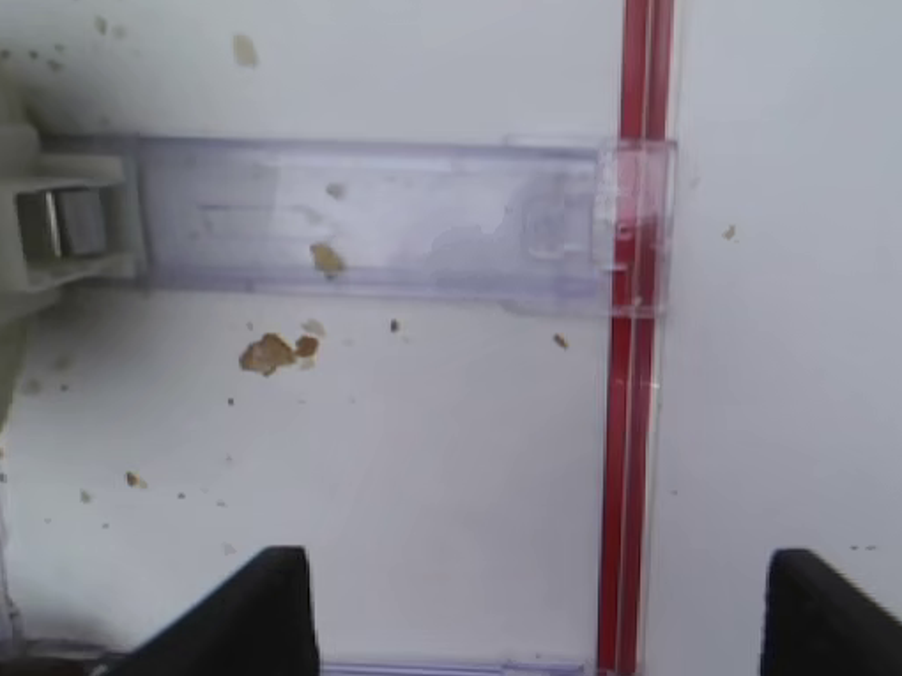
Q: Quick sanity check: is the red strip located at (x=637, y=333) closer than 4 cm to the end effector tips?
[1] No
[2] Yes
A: [1] No
